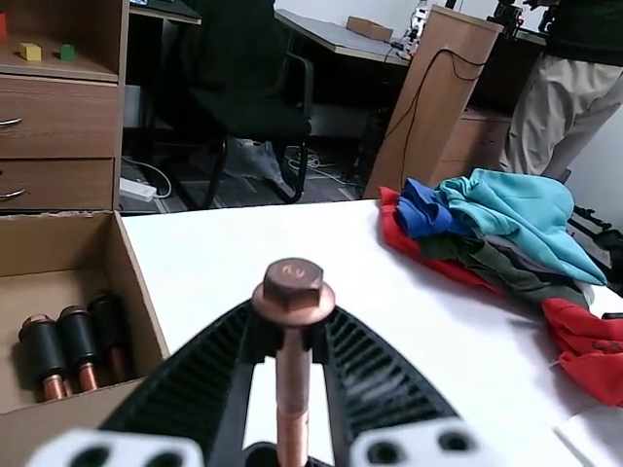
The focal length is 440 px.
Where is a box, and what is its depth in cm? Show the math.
Pixel: (362, 26)
Edges: (347, 20), (390, 37)
Size in the image = sqrt((390 - 347)^2 + (37 - 20)^2) = 46 px
True size ≈ 28.2 cm
Depth = focal length * true size / size in the image = 440 * 28.2 / 46 = 269.7 cm
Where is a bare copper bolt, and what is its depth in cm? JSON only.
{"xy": [293, 297], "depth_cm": 11.8}
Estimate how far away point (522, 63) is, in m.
2.058
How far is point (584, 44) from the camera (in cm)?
140.1
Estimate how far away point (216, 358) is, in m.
0.102
